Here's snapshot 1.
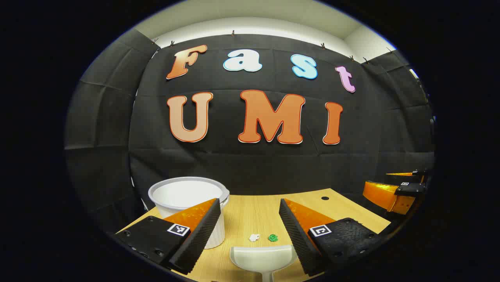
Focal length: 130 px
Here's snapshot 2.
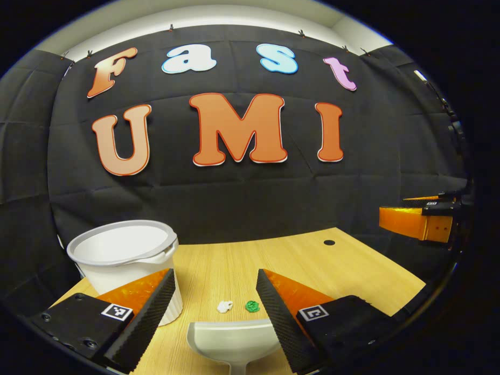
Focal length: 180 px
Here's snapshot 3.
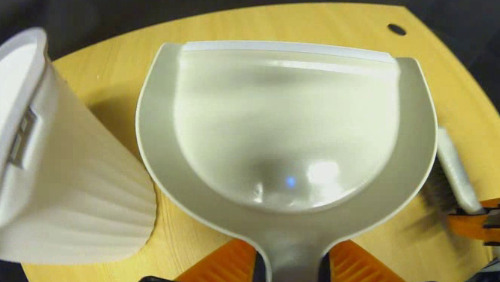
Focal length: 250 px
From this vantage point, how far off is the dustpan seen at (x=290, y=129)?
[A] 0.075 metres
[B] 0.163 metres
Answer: B
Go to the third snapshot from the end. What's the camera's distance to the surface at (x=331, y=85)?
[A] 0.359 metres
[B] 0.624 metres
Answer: B
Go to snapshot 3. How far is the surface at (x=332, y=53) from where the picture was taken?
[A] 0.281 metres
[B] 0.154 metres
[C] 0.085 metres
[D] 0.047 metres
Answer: B
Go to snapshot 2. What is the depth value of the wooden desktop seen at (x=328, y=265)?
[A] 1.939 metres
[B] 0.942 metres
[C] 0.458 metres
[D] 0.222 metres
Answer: C
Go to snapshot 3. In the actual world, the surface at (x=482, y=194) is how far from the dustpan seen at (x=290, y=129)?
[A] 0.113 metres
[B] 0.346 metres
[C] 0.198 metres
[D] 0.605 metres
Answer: B
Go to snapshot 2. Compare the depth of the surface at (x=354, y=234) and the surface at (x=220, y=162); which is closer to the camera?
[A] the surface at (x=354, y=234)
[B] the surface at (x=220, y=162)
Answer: B
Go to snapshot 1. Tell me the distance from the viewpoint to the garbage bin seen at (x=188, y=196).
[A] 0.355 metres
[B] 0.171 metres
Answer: A
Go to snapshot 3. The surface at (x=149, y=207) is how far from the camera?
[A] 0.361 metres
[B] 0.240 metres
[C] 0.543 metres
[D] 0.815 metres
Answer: B
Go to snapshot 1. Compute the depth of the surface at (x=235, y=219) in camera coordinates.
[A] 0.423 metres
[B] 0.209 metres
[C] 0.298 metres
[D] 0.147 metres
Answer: A
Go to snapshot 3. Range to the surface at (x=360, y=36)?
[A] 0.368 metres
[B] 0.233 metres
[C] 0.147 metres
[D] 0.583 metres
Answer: A
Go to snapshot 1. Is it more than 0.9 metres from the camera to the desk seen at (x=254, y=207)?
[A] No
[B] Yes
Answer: A
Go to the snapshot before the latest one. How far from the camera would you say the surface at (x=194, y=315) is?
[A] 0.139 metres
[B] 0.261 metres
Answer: B
